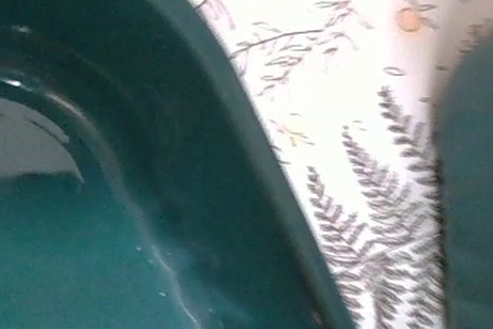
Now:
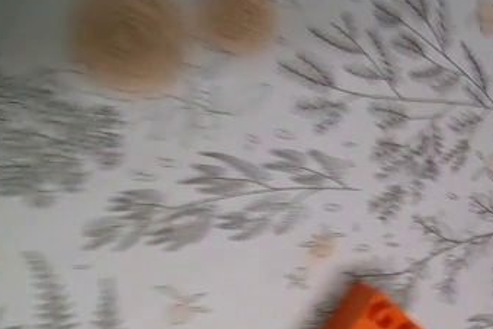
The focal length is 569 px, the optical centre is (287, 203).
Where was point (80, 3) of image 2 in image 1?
out of view
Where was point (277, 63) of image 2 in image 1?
out of view
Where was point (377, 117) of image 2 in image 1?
out of view
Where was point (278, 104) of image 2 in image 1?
out of view
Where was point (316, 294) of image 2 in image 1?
out of view
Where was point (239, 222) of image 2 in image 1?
out of view
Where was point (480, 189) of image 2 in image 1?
out of view
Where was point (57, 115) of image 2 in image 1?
out of view
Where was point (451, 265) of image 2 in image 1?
out of view
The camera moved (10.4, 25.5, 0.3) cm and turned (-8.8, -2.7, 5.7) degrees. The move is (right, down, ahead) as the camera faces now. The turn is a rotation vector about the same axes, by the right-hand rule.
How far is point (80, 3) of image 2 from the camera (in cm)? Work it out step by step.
Match in image 1: out of view, so can't triangulate
Depth ≈ 19.6 cm
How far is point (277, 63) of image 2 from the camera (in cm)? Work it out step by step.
Match in image 1: out of view, so can't triangulate
Depth ≈ 22.4 cm
